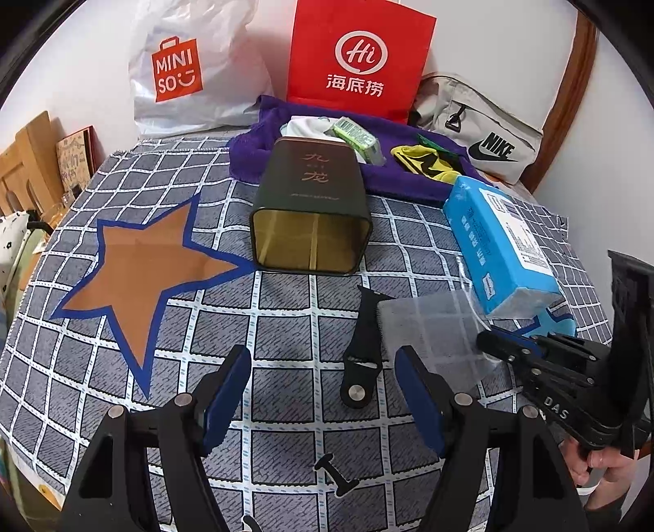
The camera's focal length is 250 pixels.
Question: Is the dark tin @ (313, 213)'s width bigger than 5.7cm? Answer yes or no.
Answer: Yes.

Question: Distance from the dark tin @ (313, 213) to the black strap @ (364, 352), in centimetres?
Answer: They're about 10cm apart.

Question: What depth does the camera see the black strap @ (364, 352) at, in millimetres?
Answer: That's 165mm.

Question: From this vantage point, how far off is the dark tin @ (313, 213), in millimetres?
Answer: 149mm, roughly.

